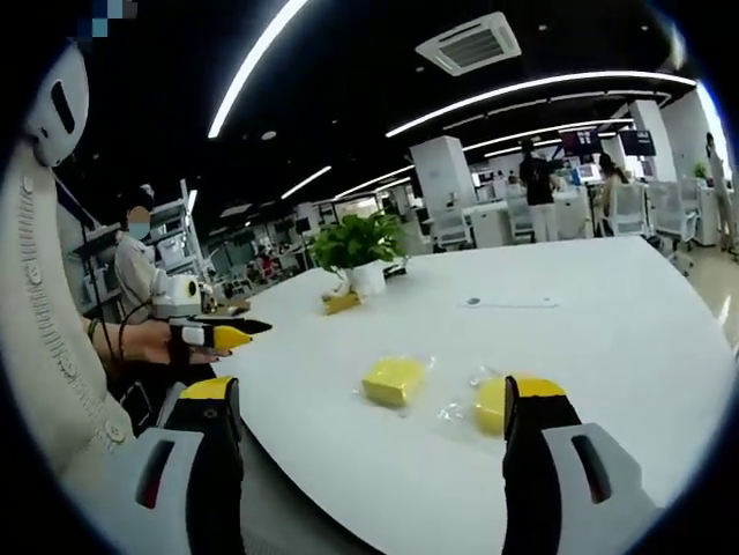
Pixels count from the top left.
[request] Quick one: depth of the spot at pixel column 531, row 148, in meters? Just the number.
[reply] 2.09
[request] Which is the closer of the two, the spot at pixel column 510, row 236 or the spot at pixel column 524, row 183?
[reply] spot at pixel column 524, row 183
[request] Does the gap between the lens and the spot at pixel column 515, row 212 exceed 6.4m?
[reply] No.
